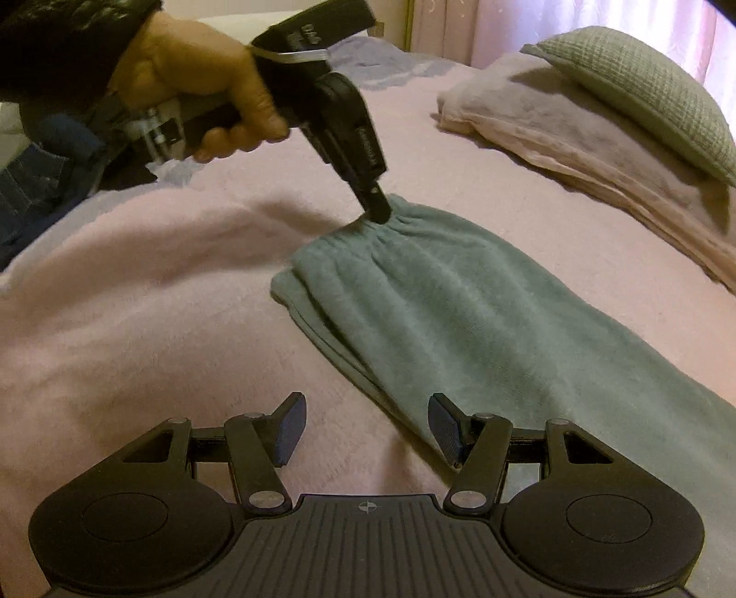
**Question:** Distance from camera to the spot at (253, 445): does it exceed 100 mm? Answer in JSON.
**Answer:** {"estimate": false}

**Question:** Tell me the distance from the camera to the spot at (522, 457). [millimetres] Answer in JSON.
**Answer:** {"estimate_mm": 82}

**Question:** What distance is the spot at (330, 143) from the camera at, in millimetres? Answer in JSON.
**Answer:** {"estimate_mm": 210}

